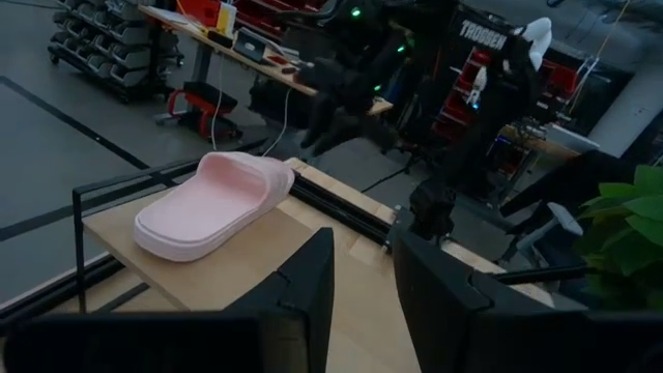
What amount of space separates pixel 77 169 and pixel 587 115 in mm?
4919

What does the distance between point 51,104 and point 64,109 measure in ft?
0.354

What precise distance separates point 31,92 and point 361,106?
3.119m

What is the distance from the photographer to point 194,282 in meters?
0.318

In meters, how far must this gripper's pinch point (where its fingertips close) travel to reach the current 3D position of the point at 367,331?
0.264

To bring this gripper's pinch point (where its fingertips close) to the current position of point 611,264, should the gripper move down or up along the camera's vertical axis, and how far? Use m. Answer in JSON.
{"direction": "down", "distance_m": 0.030}

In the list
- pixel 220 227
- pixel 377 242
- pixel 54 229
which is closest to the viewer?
pixel 220 227

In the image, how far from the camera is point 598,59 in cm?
388.7

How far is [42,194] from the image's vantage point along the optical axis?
5.644ft

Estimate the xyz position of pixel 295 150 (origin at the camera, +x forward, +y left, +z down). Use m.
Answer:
(3.222, 0.362, -0.376)

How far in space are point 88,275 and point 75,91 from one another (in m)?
3.072

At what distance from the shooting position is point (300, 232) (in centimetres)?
44.2

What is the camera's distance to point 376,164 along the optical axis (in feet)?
12.324

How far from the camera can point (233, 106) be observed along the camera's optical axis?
9.423ft

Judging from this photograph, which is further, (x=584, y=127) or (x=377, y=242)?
(x=584, y=127)

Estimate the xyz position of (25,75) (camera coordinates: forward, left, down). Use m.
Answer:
(2.668, 2.470, -0.921)

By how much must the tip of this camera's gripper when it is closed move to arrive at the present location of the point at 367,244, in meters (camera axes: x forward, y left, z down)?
(0.639, -0.065, 0.101)

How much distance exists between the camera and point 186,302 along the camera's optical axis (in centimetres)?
29.8

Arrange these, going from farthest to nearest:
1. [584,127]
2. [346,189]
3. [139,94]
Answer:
[584,127] > [139,94] > [346,189]

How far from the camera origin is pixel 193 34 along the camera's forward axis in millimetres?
2262

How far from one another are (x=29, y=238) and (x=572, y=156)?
296.4 cm

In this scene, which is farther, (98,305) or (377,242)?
(377,242)

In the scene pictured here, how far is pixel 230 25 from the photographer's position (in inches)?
96.64

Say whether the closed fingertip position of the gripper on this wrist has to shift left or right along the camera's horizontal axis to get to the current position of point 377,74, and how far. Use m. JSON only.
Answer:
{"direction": "right", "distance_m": 0.049}

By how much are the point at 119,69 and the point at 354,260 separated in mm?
3231

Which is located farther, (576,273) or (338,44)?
(576,273)

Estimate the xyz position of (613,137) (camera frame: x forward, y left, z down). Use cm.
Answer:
(360.3, -303.9, -57.2)
